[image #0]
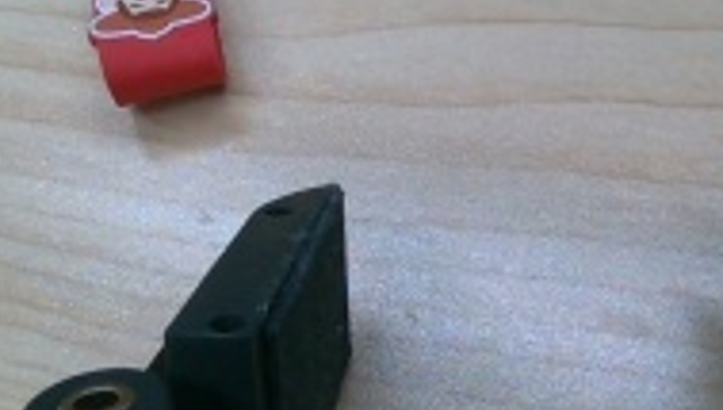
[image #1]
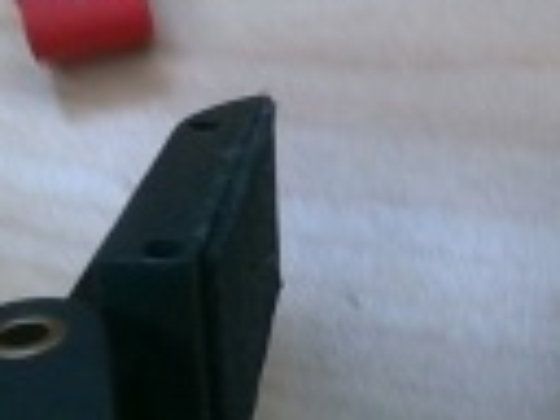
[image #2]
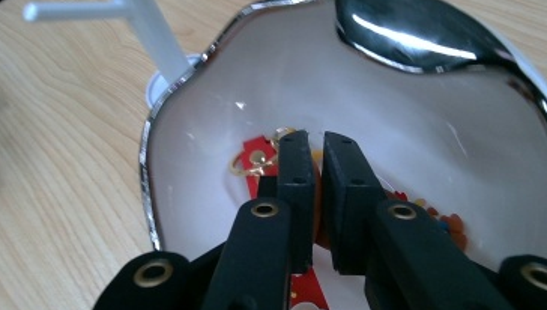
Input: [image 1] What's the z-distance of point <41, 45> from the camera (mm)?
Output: 131 millimeters
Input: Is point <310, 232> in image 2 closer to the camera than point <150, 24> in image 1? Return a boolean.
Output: True
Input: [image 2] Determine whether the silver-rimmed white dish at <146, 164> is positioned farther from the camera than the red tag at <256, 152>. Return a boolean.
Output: False
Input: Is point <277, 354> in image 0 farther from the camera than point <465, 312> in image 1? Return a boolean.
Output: False
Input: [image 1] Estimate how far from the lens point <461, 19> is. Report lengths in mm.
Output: 138 millimeters
